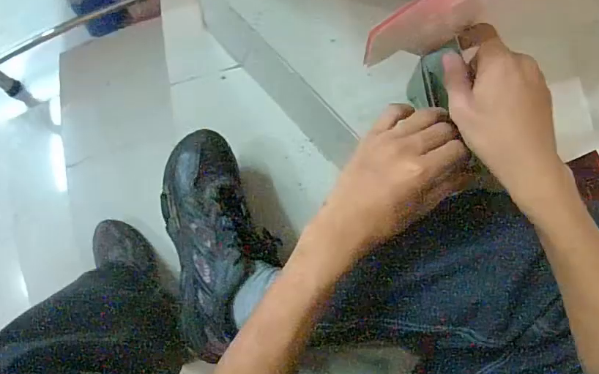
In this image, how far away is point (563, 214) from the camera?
0.254 metres

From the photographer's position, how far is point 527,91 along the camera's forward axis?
0.267 m

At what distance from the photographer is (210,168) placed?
19.46 inches

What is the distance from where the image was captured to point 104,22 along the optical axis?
1048 millimetres

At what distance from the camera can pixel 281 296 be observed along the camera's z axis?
0.319 m

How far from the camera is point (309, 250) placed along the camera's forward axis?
1.111 feet

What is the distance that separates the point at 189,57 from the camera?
61.5cm
